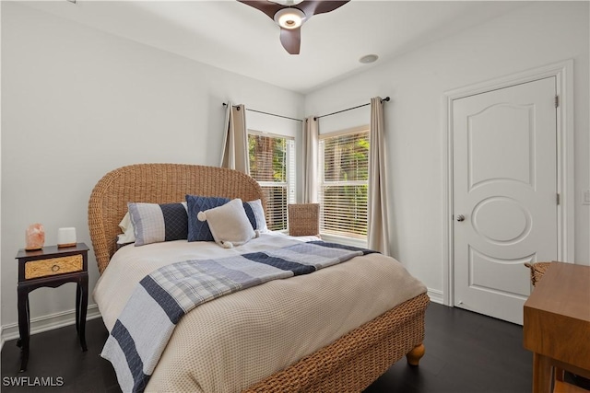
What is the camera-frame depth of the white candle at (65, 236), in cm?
219.7
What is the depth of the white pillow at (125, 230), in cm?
249.4
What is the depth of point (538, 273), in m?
2.037
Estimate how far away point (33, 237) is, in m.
2.062
